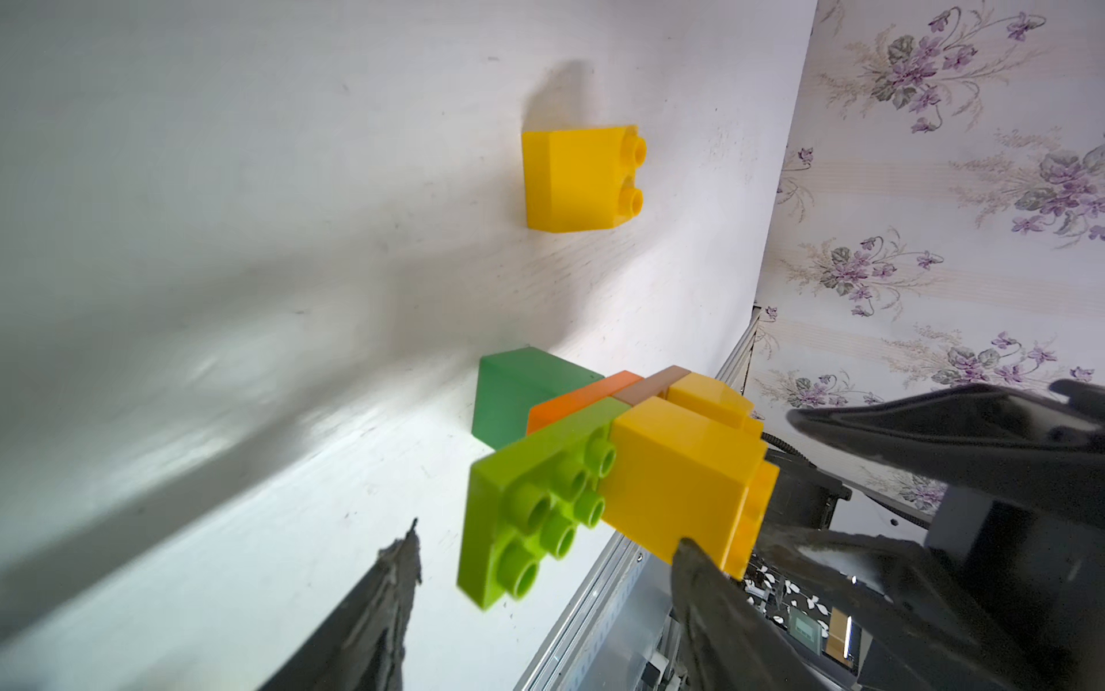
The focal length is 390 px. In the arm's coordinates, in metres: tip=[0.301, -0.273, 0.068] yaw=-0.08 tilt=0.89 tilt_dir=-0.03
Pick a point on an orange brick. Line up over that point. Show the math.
Orange brick: pixel (578, 398)
Going straight down, the gripper lands at: (542, 557)
Gap right in the picture ≈ 0.042 m
Gap up in the picture ≈ 0.015 m
Picture right, in the arm's axes = (cos(yaw), sin(yaw)) = (cos(-0.08), sin(-0.08)) = (0.997, -0.080)
Picture up, in the arm's axes = (-sin(yaw), cos(yaw)) = (0.080, 0.997)
Move = gap right × picture right + gap up × picture up = 0.042 × (0.997, -0.080) + 0.015 × (0.080, 0.997) = (0.043, 0.012) m
New position = tip + move = (0.301, -0.273) + (0.043, 0.012) = (0.344, -0.261) m
Length of the move = √(0.043² + 0.012²) = 0.045 m
Already lined up (within 0.02 m)? 0.045 ≥ 0.02, so no
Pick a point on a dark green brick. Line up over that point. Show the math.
Dark green brick: pixel (517, 389)
Going straight down, the gripper lands at: (542, 557)
Gap right in the picture ≈ 0.037 m (as if seen from straight overhead; perspective puts the point's pixel left of the landing spot)
Gap up in the picture ≈ 0.011 m
Picture right, in the arm's axes = (cos(yaw), sin(yaw)) = (cos(-0.08), sin(-0.08)) = (0.997, -0.080)
Picture up, in the arm's axes = (-sin(yaw), cos(yaw)) = (0.080, 0.997)
Move = gap right × picture right + gap up × picture up = 0.037 × (0.997, -0.080) + 0.011 × (0.080, 0.997) = (0.038, 0.008) m
New position = tip + move = (0.301, -0.273) + (0.038, 0.008) = (0.339, -0.265) m
Length of the move = √(0.038² + 0.008²) = 0.039 m
Already lined up (within 0.02 m)? 0.039 ≥ 0.02, so no
